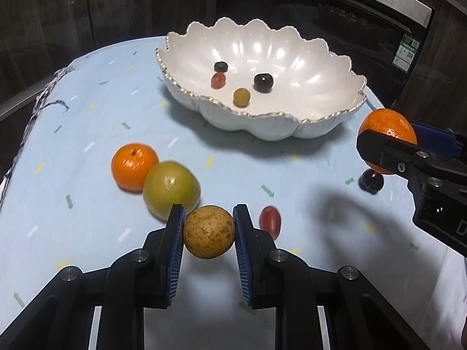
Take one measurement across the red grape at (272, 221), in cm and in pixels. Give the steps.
Physical span ≈ 2.2 cm
Opposite edges: (260, 212), (281, 228)
Apparent span = sqrt((281 - 260)^2 + (228 - 212)^2) = 26 px
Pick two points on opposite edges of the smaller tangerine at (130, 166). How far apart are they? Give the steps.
Physical span ≈ 4.6 cm
Opposite edges: (119, 188), (144, 144)
Apparent span = sqrt((144 - 119)^2 + (188 - 144)^2) = 51 px
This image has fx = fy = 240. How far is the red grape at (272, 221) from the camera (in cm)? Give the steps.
Depth = focal length * physical span / apparent span = 240 * 2.2 / 26 = 20.3 cm
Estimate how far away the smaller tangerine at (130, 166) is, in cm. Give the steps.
Depth = focal length * physical span / apparent span = 240 * 4.6 / 51 = 21.6 cm
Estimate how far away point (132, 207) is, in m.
0.204
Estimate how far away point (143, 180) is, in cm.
20.1
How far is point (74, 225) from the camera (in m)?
0.185
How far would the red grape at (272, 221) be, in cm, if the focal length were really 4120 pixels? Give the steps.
Depth = focal length * physical span / apparent span = 4120 * 2.2 / 26 = 348.6 cm
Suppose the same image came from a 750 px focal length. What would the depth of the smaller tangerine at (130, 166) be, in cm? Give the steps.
Depth = focal length * physical span / apparent span = 750 * 4.6 / 51 = 67.6 cm
